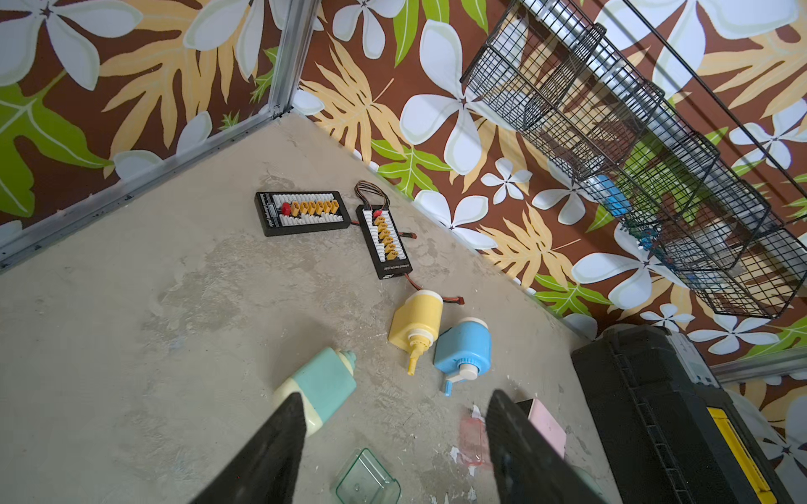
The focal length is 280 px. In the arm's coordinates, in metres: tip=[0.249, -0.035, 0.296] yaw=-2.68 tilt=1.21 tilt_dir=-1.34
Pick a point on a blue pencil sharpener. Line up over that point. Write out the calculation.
Blue pencil sharpener: pixel (463, 343)
Where the gripper would land: (252, 463)
Error right in the picture ≈ 0.238 m
Error up in the picture ≈ 0.139 m
Picture right, in the arm's axes = (cos(yaw), sin(yaw)) = (cos(-2.68), sin(-2.68)) = (-0.895, -0.445)
Picture up, in the arm's axes = (-sin(yaw), cos(yaw)) = (0.445, -0.895)
Move = error right × picture right + error up × picture up = 0.238 × (-0.895, -0.445) + 0.139 × (0.445, -0.895) = (-0.151, -0.230) m
New position = tip + move = (0.249, -0.035) + (-0.151, -0.230) = (0.098, -0.265) m
Distance to move = √((-0.151)² + (-0.230)²) = 0.275 m
Lined up to begin with (within 0.02 m)? 0.275 ≥ 0.02, so no
